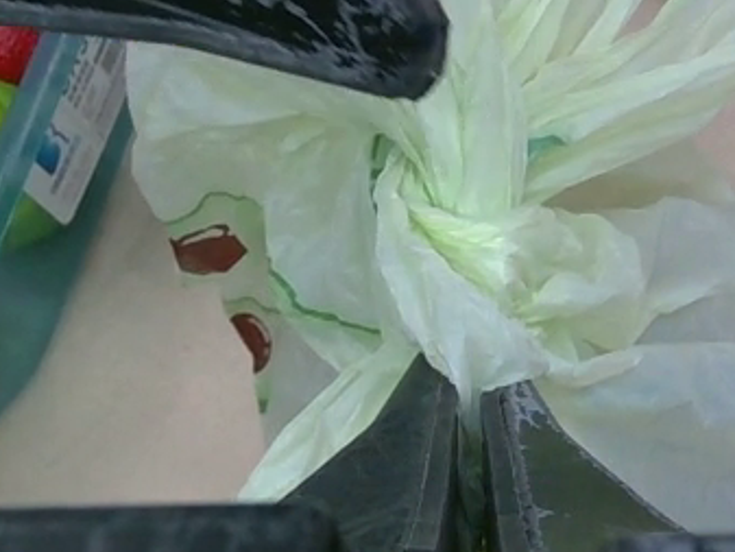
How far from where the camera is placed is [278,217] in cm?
17.6

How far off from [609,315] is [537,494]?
0.234ft

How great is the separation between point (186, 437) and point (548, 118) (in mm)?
239

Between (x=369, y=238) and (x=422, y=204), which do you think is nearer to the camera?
(x=422, y=204)

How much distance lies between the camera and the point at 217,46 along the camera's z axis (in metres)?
0.110

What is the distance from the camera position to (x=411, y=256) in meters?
0.137

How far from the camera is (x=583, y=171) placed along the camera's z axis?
0.521 feet

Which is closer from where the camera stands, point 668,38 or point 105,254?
point 668,38

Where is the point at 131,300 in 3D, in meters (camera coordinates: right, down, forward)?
(-0.091, 0.009, 0.387)

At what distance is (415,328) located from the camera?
0.440 feet

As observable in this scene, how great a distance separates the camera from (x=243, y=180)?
182mm

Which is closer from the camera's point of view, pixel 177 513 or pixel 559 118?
pixel 177 513

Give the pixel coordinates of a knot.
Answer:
(461, 223)

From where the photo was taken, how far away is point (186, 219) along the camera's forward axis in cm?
19.7

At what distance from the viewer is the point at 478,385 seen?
0.409 ft

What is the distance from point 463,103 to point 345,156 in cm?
2.8

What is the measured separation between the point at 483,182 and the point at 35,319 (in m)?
0.289

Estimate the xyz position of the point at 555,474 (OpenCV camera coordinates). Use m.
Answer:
(0.018, 0.019, 0.092)
